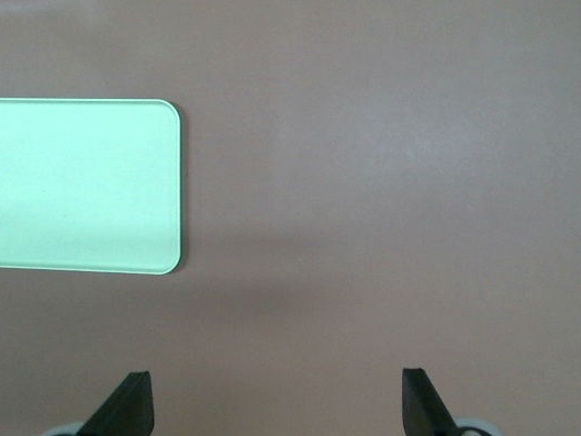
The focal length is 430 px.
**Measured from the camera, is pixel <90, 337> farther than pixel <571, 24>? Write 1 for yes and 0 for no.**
1

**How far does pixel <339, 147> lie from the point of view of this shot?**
62.2 centimetres

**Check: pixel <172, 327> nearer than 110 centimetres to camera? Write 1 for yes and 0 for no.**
1

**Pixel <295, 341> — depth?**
65.8 centimetres

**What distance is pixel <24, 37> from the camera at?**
66.3 centimetres

